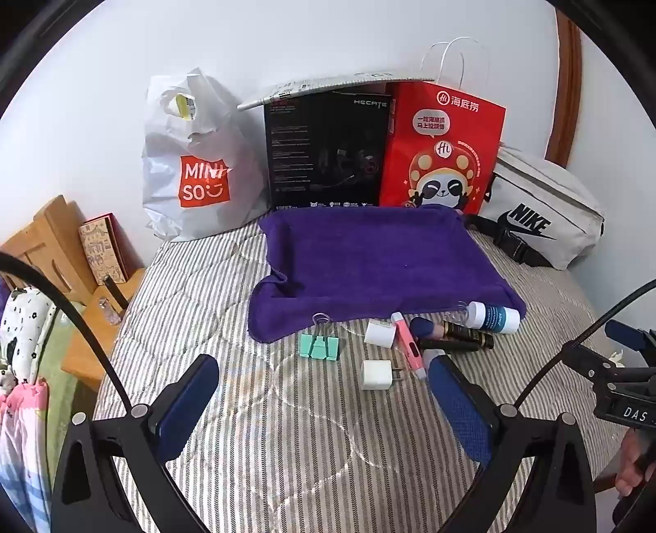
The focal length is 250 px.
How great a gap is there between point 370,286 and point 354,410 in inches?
6.67

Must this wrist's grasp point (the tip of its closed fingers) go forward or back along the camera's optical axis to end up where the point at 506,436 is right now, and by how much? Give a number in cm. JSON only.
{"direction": "back", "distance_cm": 8.0}

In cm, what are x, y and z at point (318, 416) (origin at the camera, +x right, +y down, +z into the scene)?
(-0.5, 13.0, 22.4)

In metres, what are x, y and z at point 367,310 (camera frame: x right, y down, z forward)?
(0.052, 0.030, 0.292)

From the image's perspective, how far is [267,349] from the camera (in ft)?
0.909

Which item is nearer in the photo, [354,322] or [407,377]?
[407,377]

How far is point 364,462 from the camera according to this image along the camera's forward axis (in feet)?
0.618

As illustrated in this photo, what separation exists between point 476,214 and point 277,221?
1.391 feet

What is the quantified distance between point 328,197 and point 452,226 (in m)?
0.242

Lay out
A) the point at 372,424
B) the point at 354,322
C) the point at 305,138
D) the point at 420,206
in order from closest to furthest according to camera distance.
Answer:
the point at 372,424 < the point at 354,322 < the point at 305,138 < the point at 420,206

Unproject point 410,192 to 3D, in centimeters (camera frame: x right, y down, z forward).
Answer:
(16.1, -17.1, 42.8)

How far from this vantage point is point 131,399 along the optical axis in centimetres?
21.5

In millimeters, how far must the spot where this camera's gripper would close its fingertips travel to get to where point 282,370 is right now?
147

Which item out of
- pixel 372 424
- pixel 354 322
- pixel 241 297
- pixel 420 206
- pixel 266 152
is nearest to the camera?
pixel 372 424

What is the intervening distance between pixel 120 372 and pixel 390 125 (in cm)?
55.5

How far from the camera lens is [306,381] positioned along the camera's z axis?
0.250 m

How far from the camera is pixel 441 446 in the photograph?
0.192 m

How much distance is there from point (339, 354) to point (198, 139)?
328 mm

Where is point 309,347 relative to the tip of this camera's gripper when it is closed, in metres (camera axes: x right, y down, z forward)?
(-0.015, 0.034, 0.139)

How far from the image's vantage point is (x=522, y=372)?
0.781ft

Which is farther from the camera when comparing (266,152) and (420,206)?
(420,206)

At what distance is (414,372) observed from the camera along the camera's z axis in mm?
253

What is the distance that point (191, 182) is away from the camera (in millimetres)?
330

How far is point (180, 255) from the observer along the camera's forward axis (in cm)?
39.4

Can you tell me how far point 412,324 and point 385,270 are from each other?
10.9cm

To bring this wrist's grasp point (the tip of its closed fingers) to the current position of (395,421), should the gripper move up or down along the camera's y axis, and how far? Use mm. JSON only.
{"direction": "down", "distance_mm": 102}

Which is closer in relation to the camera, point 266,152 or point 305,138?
point 305,138
